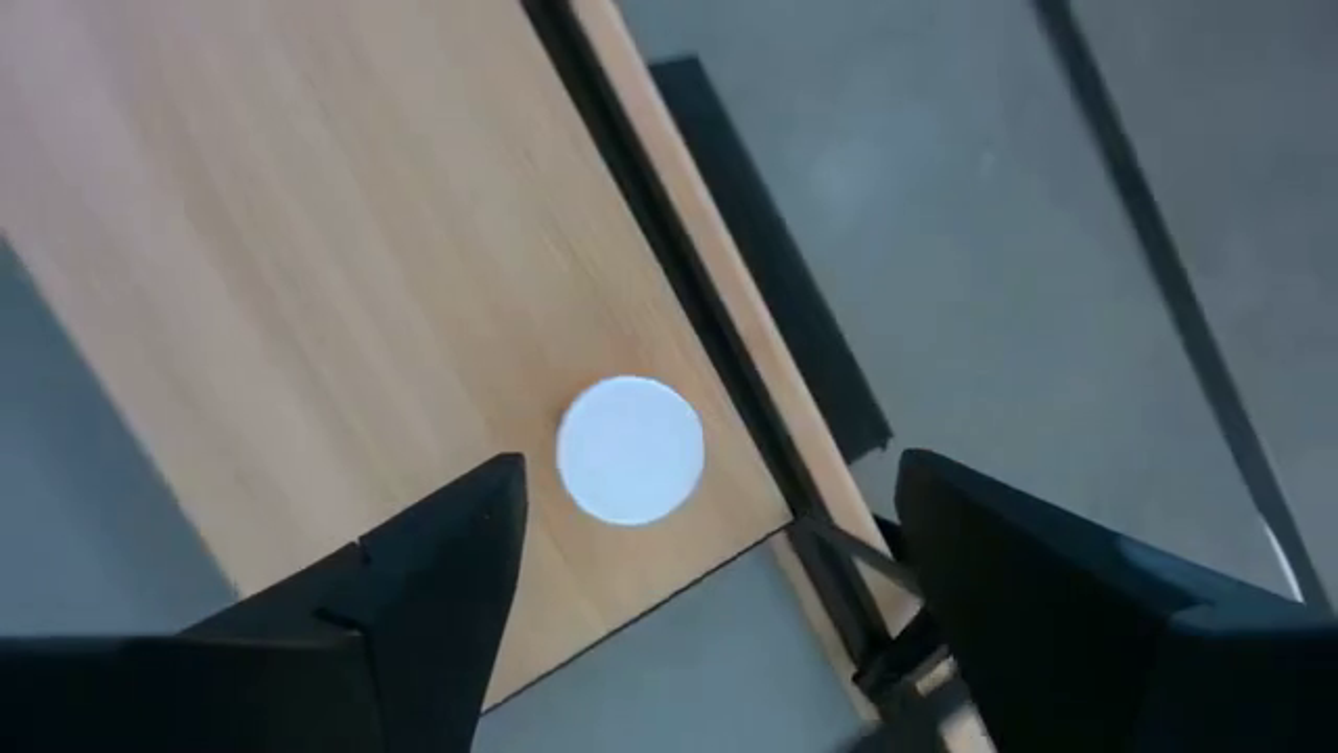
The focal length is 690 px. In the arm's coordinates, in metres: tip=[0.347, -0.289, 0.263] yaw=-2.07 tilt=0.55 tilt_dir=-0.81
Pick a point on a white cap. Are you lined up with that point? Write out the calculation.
White cap: at (630, 431)
Going straight down, the gripper lands at: (637, 486)
Error right in the image ≈ -0.002 m
Error up in the image ≈ 0.016 m
Image right, in the arm's axes = (cos(yaw), sin(yaw)) = (cos(-2.07), sin(-2.07)) = (-0.479, -0.878)
Image up, in the arm's axes = (-sin(yaw), cos(yaw)) = (0.878, -0.479)
Move = error right × image right + error up × image up = -0.002 × (-0.479, -0.878) + 0.016 × (0.878, -0.479) = (0.015, -0.006) m
Goal = tip + move = (0.347, -0.289) + (0.015, -0.006) = (0.362, -0.295) m
Length of the move = √(0.015² + (-0.006)²) = 0.016 m
Lined up (within 0.02 m)? 0.016 < 0.02, so yes
